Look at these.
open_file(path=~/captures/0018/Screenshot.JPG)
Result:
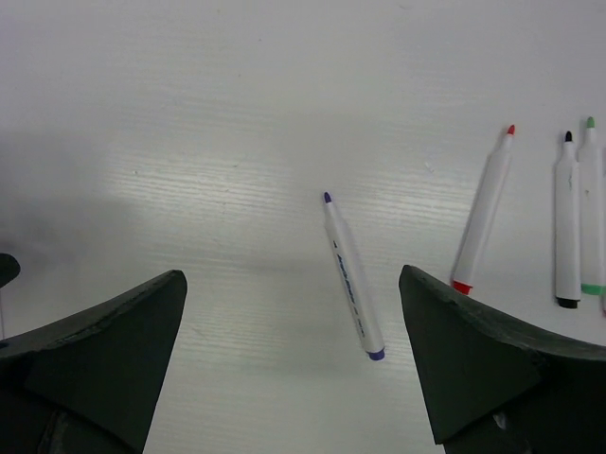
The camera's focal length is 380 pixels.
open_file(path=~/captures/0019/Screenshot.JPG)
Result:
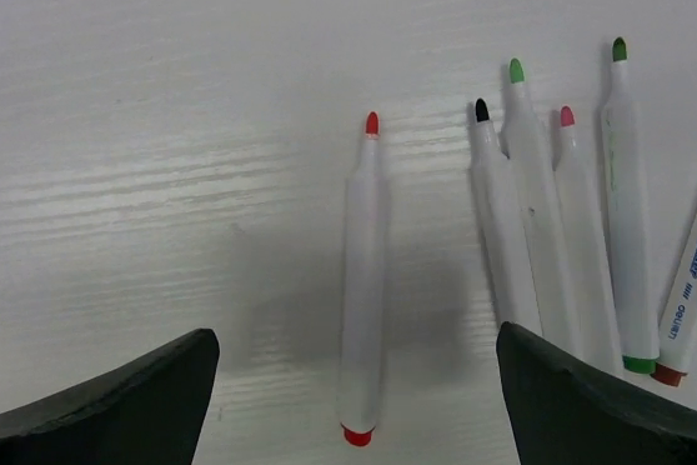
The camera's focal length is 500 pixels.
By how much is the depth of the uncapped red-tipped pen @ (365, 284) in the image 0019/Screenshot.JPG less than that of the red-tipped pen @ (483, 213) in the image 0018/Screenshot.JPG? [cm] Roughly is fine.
7 centimeters

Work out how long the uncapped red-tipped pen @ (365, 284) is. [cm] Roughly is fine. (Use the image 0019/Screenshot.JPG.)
12 centimeters

